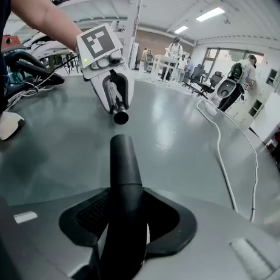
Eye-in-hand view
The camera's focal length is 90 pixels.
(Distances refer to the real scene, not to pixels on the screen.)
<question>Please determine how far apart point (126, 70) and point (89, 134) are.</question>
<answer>About 18.3 cm, straight-line.</answer>
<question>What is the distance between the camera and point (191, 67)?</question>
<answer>I'd say 359.3 cm.</answer>
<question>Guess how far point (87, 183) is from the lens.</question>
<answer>Maybe 12.5 cm.</answer>
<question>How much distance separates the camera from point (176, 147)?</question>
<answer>Close to 22.9 cm.</answer>
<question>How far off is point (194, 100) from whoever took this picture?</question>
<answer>Its depth is about 64.5 cm.</answer>
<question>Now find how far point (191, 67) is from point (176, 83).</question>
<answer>roughly 153.3 cm</answer>
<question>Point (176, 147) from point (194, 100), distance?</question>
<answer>Roughly 62.6 cm.</answer>
